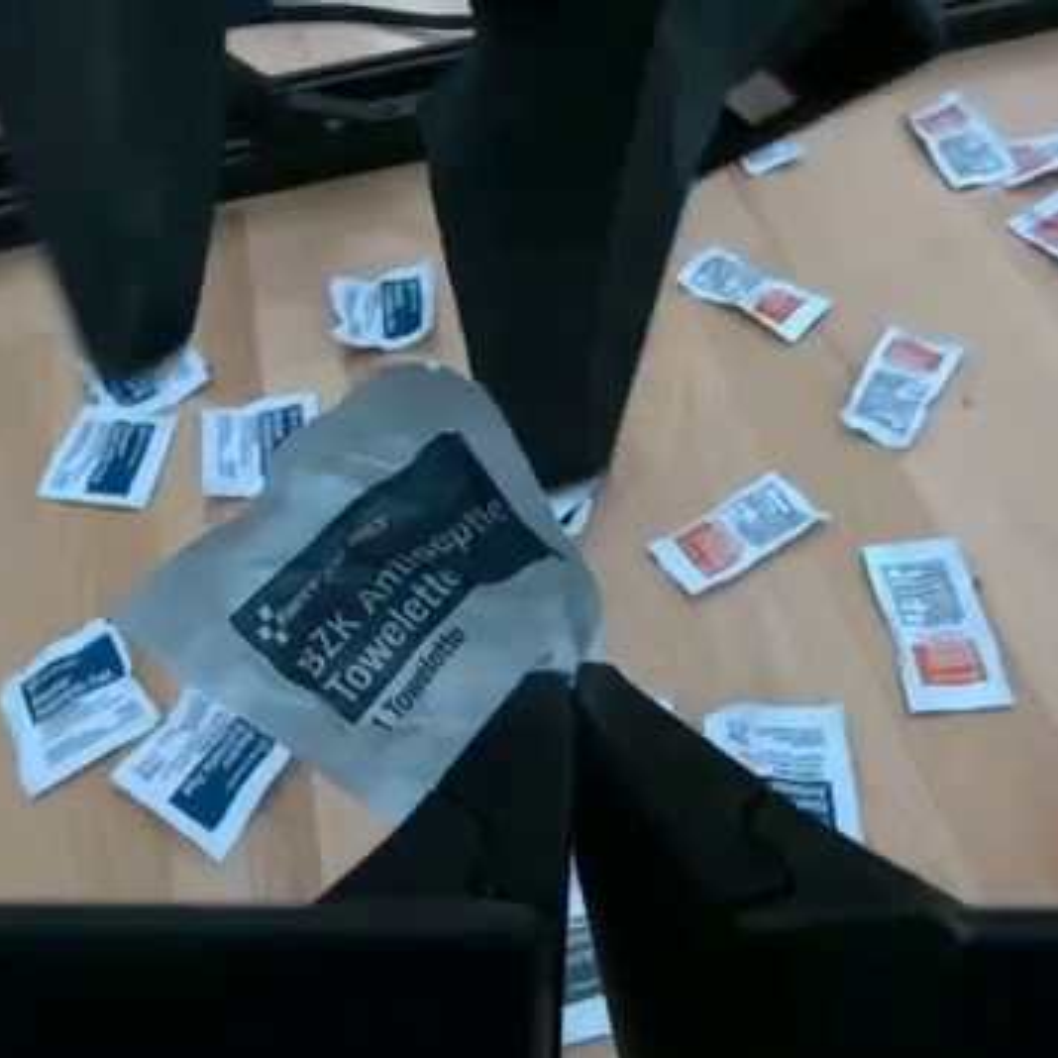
1. Which side of the flat grey foil towelette packet at (x=402, y=619), right or left, should a spoon go if it must sit between the flat grey foil towelette packet at (x=402, y=619) and the scattered white packets at (x=111, y=690) in the picture?
Left.
2. On a slide of this picture viewed from its reverse side, which way from the flat grey foil towelette packet at (x=402, y=619) is the scattered white packets at (x=111, y=690), right or left?
Right.
3. If the flat grey foil towelette packet at (x=402, y=619) were moved to exactly where the scattered white packets at (x=111, y=690) is, would it look bigger in the photo?
No.
4. Leaving out the nearer of the flat grey foil towelette packet at (x=402, y=619) and the scattered white packets at (x=111, y=690) to the camera, is the scattered white packets at (x=111, y=690) the one left?
Yes.
